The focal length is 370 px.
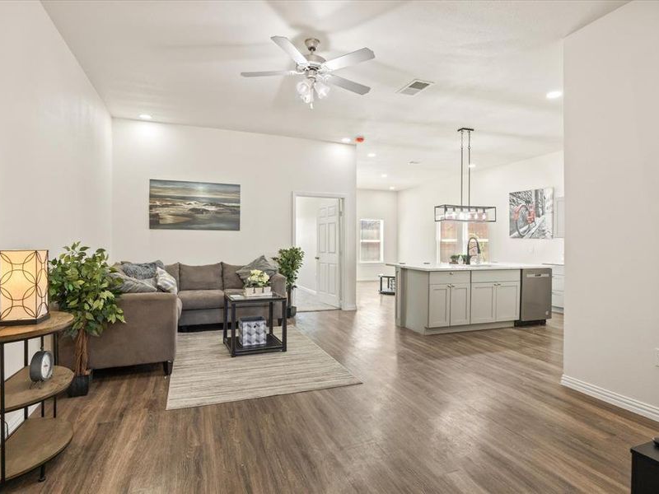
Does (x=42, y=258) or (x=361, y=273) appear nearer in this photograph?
(x=42, y=258)

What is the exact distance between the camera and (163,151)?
574 centimetres

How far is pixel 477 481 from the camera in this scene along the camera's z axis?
1913 mm

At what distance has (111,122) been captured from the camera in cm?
543

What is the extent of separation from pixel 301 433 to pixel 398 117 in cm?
440

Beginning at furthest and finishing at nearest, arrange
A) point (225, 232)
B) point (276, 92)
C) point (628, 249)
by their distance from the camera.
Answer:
point (225, 232) → point (276, 92) → point (628, 249)

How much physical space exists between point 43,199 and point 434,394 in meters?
3.47

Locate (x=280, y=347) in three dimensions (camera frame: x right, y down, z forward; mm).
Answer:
(-549, 1117, 4171)

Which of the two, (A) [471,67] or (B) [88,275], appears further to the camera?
(A) [471,67]

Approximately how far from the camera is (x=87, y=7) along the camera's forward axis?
9.44 feet

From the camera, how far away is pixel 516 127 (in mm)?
5736

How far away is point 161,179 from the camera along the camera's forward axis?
5715mm

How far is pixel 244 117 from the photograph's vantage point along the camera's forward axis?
5.39 metres

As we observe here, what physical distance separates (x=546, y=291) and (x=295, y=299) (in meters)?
4.30

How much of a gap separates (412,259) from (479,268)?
611 centimetres

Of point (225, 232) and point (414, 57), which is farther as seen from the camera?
point (225, 232)

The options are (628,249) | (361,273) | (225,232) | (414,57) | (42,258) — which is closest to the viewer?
(42,258)

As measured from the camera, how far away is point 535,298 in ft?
18.6

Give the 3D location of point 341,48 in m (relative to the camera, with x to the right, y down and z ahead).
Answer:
(0.11, -1.85, 3.51)

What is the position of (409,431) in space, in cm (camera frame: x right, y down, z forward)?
(52, 118, 242)

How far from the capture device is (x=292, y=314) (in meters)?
6.09

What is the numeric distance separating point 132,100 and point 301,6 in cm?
297

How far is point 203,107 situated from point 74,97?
5.39 feet
